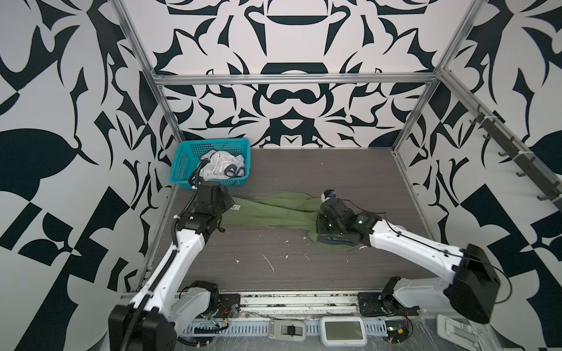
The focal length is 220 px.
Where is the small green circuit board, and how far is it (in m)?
(397, 331), 0.711 m
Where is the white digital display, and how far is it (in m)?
(335, 331), 0.670 m
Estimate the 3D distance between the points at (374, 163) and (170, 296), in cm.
109.8
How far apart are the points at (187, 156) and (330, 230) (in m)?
0.82
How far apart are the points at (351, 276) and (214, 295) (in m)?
0.48
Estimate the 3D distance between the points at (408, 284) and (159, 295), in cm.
60.7
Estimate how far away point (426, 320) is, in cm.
72.1
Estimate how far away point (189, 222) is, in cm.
55.6
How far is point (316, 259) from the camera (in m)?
0.86
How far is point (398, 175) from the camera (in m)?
1.14
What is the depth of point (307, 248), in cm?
88.8
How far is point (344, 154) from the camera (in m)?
1.23
